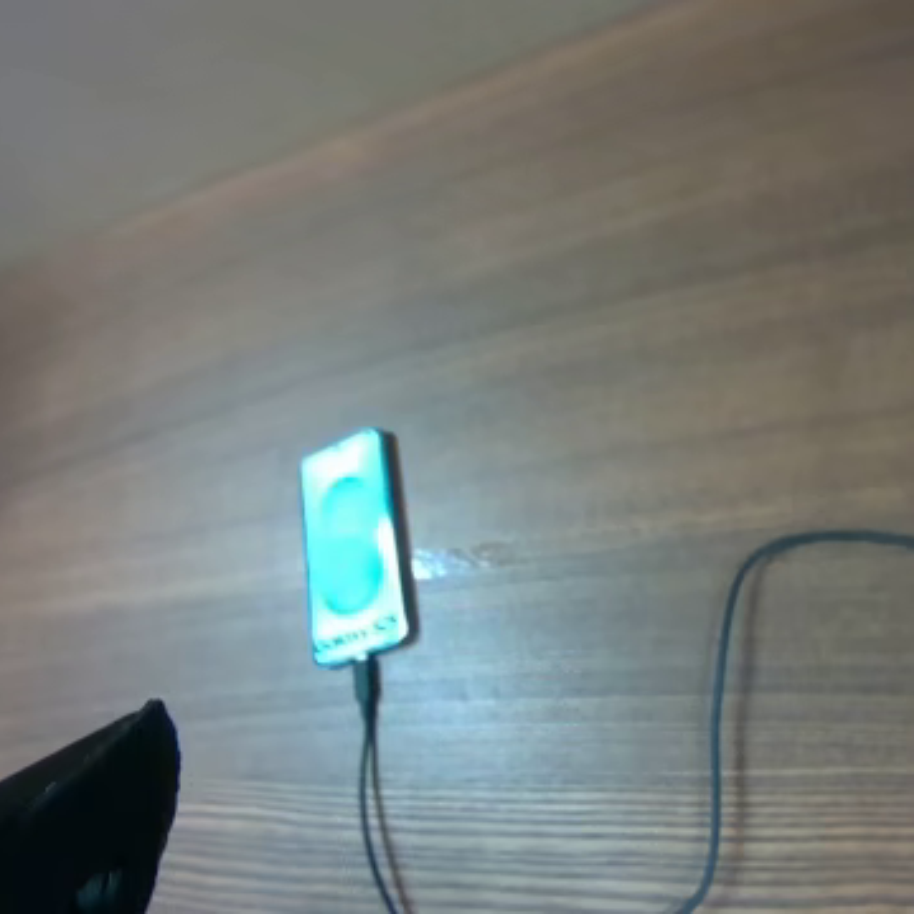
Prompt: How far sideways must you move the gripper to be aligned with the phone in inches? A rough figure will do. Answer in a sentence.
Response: To line the gripper up with the phone, it needs to move 5 in to the left.

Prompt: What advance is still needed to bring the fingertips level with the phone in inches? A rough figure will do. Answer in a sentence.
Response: Measured along the approach axis, the fingertips are short of the phone by 15 in.

